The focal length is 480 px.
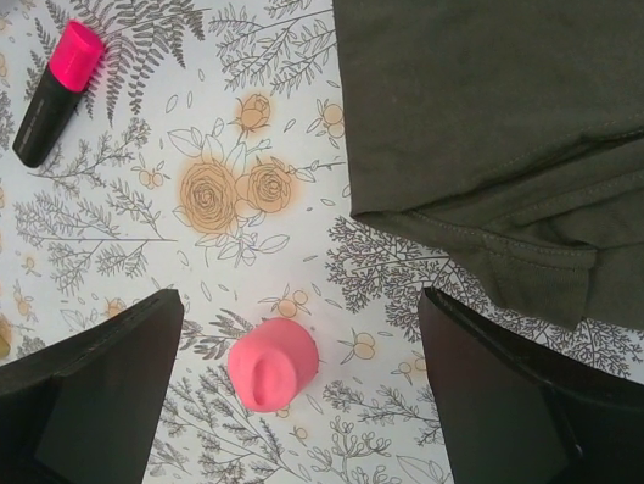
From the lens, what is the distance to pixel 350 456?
0.268 m

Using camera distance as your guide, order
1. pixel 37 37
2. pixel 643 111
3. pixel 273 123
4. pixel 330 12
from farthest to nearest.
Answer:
pixel 37 37 > pixel 273 123 > pixel 330 12 > pixel 643 111

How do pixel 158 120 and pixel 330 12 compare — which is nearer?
pixel 330 12

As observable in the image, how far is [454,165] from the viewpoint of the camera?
0.192 m

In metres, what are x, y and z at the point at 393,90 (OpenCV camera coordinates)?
(0.030, -0.063, 0.200)

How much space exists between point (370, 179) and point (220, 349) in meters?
0.149

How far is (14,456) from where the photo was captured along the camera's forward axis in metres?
0.063

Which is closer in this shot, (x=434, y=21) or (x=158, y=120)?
(x=434, y=21)

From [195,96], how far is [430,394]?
20.1 cm

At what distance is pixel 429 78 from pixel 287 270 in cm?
12.2

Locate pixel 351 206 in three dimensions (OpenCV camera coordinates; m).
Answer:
(0.014, -0.017, 0.238)

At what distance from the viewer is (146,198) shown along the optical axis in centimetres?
29.1

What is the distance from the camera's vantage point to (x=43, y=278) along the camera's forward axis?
0.349m

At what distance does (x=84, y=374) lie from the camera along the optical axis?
0.275 ft

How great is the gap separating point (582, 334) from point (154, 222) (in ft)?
0.779

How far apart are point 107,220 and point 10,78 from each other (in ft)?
0.412

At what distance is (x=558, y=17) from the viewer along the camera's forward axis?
17.2cm

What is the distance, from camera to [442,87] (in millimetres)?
192

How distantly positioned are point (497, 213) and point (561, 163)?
29mm

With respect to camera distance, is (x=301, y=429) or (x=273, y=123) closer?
(x=273, y=123)

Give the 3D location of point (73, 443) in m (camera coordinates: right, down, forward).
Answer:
(-0.043, 0.034, 0.080)

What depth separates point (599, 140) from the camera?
17.4 centimetres

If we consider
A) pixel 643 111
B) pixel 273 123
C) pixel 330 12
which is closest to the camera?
pixel 643 111
